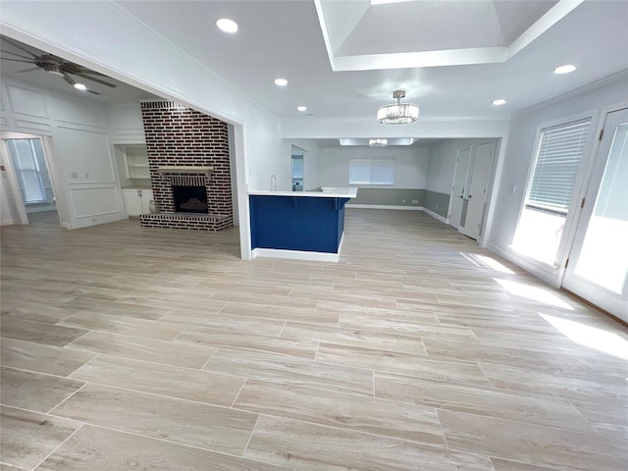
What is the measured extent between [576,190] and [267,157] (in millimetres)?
4520

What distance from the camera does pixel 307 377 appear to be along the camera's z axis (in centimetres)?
169

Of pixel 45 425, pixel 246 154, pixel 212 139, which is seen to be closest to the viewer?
pixel 45 425

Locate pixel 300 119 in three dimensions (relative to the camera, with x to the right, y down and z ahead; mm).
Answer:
(-275, -2415, 5051)

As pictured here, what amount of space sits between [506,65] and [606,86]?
1.36 metres

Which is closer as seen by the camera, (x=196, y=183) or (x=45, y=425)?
(x=45, y=425)

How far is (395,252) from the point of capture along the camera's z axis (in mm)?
4469

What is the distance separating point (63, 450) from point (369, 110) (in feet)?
16.4

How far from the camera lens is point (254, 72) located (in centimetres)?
274

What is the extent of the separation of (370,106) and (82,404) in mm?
4676

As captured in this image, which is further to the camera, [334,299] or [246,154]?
[246,154]

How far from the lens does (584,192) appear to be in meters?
2.91

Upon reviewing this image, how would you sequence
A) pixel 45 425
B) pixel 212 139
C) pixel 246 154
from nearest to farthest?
1. pixel 45 425
2. pixel 246 154
3. pixel 212 139

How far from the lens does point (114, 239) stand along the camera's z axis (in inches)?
192

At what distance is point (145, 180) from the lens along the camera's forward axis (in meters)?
7.23

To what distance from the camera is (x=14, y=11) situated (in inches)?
47.7

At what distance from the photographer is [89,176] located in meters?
6.09

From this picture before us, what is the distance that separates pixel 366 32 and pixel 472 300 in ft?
9.80

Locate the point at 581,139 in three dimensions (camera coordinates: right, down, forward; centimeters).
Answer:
(333, -119, 303)

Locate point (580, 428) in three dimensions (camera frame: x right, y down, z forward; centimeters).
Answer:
(151, 110, 138)

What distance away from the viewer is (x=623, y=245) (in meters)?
2.50

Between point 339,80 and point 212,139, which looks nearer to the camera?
point 339,80

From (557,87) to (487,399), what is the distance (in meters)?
3.73
